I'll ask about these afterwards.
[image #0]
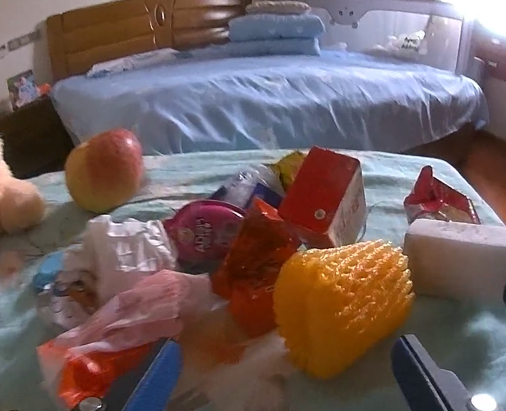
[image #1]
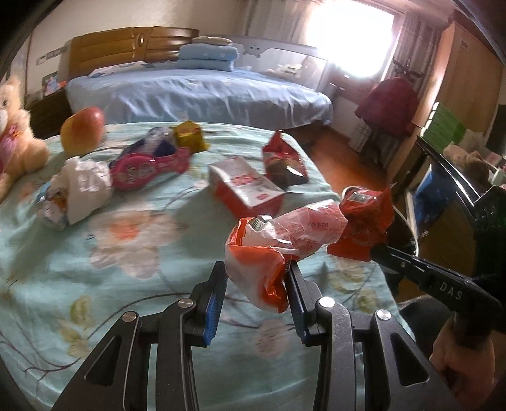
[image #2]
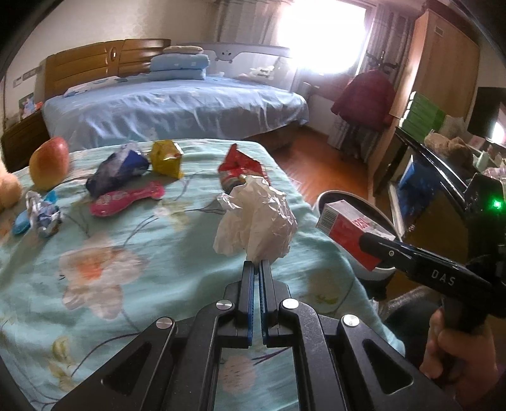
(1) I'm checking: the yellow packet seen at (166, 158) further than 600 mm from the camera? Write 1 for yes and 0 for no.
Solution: 0
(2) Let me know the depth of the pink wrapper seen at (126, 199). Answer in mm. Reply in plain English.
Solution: About 201 mm.
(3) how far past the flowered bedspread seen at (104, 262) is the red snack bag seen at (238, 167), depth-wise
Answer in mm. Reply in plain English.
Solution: The red snack bag seen at (238, 167) is 93 mm farther back.
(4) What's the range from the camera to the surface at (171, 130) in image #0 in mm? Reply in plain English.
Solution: That's 411 mm.
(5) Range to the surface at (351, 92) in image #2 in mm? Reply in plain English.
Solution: Maybe 1564 mm.
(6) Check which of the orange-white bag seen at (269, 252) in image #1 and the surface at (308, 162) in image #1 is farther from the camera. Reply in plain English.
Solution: I'd go with the surface at (308, 162) in image #1.
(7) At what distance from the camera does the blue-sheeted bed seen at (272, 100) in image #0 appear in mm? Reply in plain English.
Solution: Roughly 492 mm from the viewpoint.
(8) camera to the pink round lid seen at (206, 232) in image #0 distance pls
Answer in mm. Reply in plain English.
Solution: Approximately 213 mm.
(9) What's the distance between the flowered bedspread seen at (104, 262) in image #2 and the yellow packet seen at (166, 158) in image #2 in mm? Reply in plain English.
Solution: Looks like 157 mm.
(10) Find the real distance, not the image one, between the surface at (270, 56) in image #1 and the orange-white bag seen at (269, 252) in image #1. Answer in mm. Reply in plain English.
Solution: About 2255 mm apart.
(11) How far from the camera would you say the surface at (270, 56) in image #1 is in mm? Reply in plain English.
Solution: It's 1548 mm away.
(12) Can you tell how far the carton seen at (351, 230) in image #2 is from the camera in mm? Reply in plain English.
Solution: Somewhere near 181 mm.
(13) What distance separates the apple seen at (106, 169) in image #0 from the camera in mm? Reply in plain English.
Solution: Estimated at 259 mm.
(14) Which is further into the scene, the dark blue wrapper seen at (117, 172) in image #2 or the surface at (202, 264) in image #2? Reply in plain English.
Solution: I'd go with the dark blue wrapper seen at (117, 172) in image #2.
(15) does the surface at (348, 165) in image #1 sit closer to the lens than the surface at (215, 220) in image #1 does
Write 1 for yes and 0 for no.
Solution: 0
